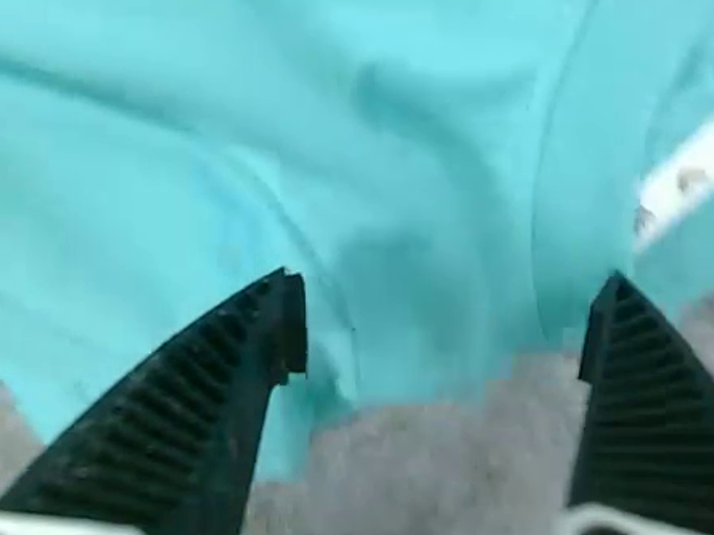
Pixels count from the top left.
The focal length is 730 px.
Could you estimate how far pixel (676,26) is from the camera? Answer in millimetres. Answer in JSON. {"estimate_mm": 137}
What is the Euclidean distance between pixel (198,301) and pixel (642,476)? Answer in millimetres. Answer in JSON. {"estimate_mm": 107}
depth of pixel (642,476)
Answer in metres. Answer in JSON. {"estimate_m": 0.088}
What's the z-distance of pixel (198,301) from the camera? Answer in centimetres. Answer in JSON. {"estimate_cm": 16.8}
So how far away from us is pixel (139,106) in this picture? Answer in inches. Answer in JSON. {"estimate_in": 5.8}
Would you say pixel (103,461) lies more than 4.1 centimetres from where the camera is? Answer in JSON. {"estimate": true}
